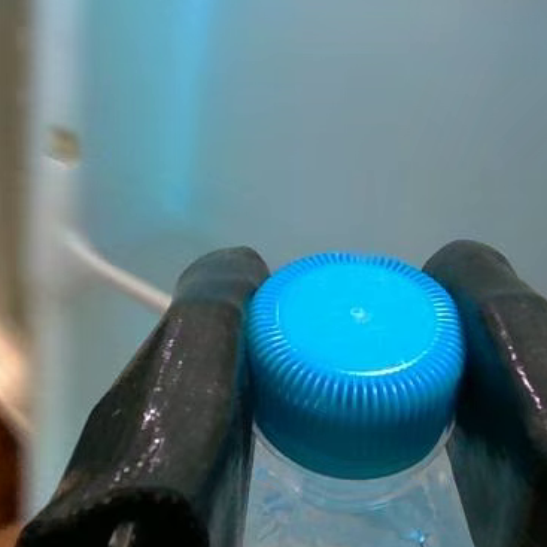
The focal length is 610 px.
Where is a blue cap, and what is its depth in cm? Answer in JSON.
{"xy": [356, 356], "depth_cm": 7.2}
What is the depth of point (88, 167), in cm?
27.5
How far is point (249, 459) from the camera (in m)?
0.074
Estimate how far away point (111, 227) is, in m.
0.288
